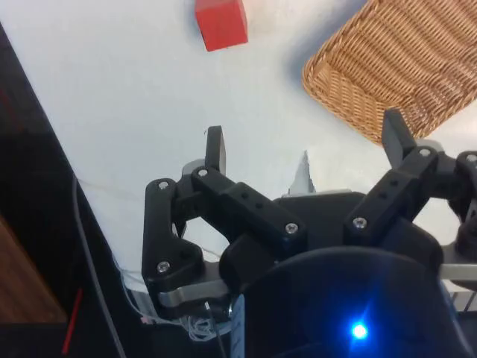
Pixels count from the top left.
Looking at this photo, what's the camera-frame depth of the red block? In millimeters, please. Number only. 502
